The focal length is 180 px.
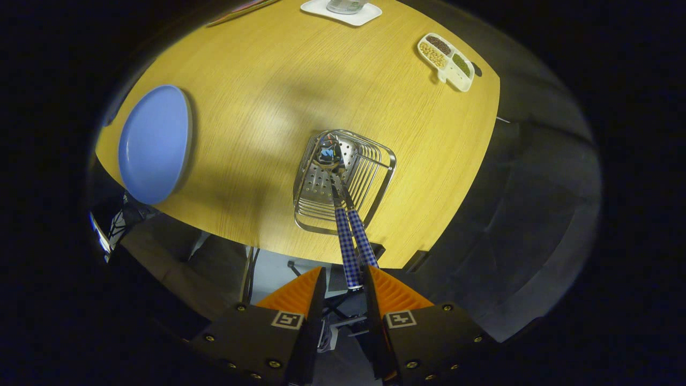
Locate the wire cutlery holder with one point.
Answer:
(374, 177)

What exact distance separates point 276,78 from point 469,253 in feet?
2.707

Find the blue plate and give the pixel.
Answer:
[155, 143]

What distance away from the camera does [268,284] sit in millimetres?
1239

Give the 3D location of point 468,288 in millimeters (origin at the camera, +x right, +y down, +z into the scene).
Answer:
(507, 425, 511)

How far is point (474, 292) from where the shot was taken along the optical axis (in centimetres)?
47.6

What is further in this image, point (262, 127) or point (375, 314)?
point (262, 127)

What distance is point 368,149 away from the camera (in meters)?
0.249

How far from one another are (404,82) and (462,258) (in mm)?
721

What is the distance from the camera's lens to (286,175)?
23.3 cm

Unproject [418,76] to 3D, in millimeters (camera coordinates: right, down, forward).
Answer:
(122, -241, 208)

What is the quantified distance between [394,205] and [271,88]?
0.293 m

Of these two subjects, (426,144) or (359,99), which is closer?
(359,99)

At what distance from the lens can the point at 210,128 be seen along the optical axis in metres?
0.167

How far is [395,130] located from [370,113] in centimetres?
5.1

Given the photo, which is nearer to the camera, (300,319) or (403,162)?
(300,319)

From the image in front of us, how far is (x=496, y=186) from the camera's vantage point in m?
0.445

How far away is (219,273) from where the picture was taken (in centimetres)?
33.5

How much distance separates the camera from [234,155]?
19.7 centimetres
